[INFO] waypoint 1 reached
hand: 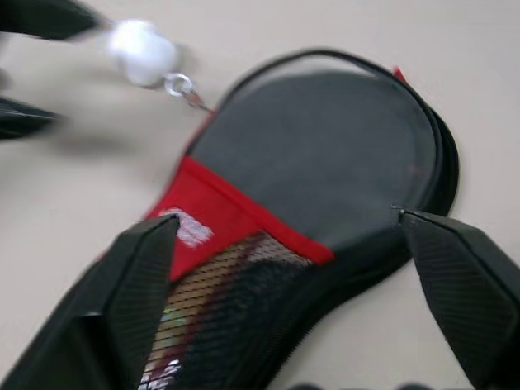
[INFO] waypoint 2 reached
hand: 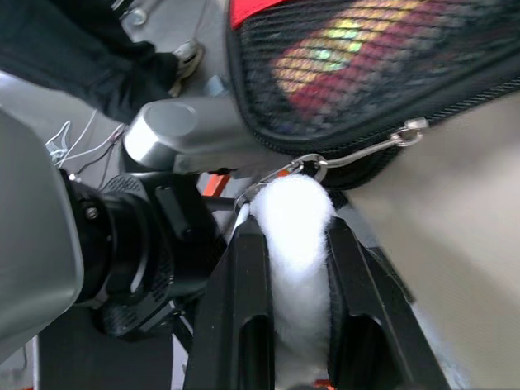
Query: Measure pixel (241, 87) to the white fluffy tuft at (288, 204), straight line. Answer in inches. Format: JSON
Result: {"answer_in": 3.7}
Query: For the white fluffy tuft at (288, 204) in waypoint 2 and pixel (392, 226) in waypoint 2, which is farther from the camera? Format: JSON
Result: {"answer": "pixel (392, 226) in waypoint 2"}
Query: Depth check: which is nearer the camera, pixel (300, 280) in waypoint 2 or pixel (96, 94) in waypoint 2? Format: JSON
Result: {"answer": "pixel (300, 280) in waypoint 2"}
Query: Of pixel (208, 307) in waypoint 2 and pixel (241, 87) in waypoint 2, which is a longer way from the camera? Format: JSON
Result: {"answer": "pixel (241, 87) in waypoint 2"}
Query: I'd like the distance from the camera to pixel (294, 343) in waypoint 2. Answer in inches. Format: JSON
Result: {"answer_in": 2.7}
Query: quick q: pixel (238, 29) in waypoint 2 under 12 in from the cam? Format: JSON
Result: {"answer": true}
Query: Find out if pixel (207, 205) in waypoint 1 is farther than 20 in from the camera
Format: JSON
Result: {"answer": false}
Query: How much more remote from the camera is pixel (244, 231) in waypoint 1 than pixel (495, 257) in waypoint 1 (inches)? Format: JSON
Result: {"answer_in": 5.6}
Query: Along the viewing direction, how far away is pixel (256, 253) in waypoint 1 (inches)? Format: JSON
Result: {"answer_in": 8.0}
